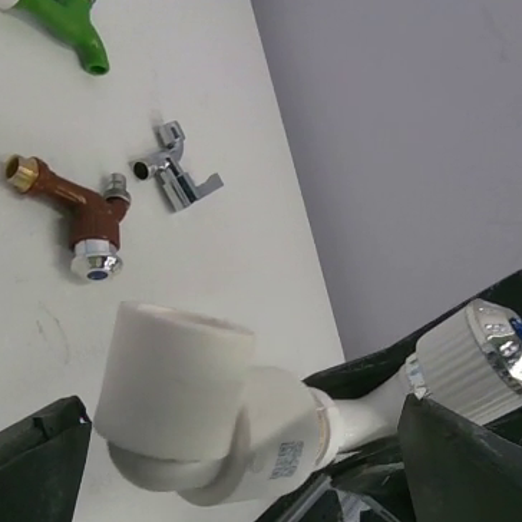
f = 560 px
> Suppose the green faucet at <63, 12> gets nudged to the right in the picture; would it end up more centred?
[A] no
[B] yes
B
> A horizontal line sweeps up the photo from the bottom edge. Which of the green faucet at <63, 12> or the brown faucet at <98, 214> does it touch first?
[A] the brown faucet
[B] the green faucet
A
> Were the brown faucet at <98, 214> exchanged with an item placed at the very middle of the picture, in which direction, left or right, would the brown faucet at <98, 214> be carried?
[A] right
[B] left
A
